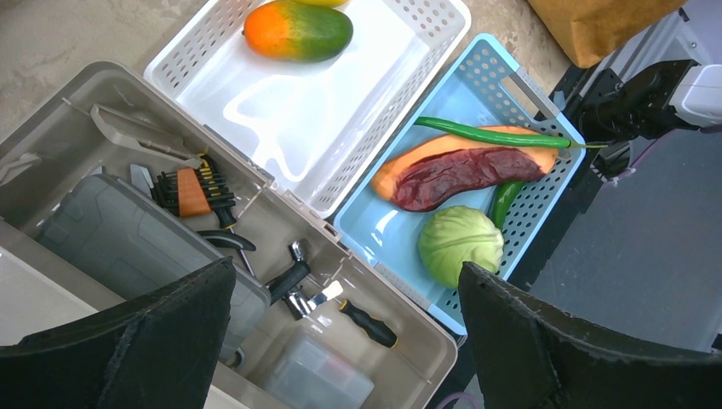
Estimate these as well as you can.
If the gripper sweeps from the far right of the camera view to the far left, does it pass the green cabbage before or after passing its current position?
=> before
If you read the photo like a line of Hebrew text, does the toolbox near (56, 149) come after or before the middle?
=> after
To get closer to the green cabbage, which way should the gripper slide sideways in the camera's view, left or right?
=> right
